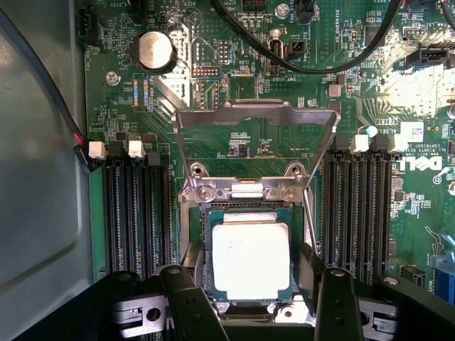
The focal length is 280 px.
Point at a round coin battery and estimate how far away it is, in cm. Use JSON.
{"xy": [155, 52], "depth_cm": 15.1}
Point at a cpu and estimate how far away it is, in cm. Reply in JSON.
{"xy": [250, 258], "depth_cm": 14.5}
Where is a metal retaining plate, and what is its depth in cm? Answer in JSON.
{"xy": [255, 111], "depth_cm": 9.7}
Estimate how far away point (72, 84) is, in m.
0.149
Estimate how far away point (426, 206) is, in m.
0.161
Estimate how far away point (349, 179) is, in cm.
15.7
